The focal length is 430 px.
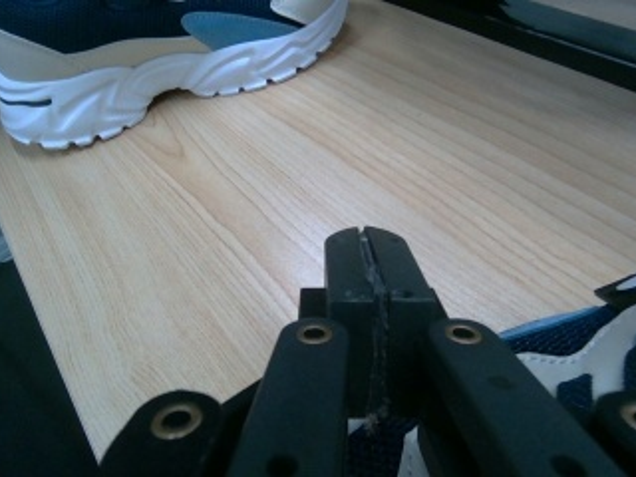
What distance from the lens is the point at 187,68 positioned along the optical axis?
0.836 ft

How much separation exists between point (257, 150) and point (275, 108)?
0.114 feet

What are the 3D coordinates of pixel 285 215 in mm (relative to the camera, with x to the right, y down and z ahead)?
(-15, -11, 203)

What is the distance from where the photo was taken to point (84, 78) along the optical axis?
24.0cm

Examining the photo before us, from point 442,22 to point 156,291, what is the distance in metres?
0.23

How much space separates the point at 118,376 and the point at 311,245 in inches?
3.68

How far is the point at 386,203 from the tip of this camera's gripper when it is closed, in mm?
89

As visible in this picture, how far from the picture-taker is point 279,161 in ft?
0.74

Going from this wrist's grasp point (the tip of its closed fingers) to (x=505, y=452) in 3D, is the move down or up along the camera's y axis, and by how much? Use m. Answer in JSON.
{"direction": "down", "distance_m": 0.017}

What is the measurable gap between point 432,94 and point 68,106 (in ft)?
0.67

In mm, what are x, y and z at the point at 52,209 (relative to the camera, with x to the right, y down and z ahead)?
(-144, -16, 236)

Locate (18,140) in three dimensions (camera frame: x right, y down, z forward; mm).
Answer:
(-177, -58, 256)

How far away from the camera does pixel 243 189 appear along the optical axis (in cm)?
21.8

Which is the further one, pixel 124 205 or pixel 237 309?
pixel 124 205

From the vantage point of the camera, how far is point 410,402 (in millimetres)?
75

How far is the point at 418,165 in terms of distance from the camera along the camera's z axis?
0.21 m

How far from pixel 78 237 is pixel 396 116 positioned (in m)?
0.18

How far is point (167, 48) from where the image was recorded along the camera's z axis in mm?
242

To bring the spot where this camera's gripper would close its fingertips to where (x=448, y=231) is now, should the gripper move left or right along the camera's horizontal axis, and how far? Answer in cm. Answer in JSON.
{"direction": "right", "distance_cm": 4.4}

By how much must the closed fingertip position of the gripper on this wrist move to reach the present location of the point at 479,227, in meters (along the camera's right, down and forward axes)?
(0.057, -0.011, 0.068)

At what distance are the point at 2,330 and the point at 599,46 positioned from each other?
39.0 cm

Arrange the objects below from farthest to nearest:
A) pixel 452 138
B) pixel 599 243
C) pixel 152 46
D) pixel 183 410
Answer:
pixel 152 46
pixel 452 138
pixel 599 243
pixel 183 410

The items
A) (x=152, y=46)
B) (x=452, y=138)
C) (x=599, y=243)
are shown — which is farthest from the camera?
(x=152, y=46)

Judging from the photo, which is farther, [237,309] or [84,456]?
[84,456]

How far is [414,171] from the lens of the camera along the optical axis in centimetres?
20.4

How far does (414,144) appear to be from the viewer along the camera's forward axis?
215 millimetres

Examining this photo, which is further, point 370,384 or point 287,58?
point 287,58
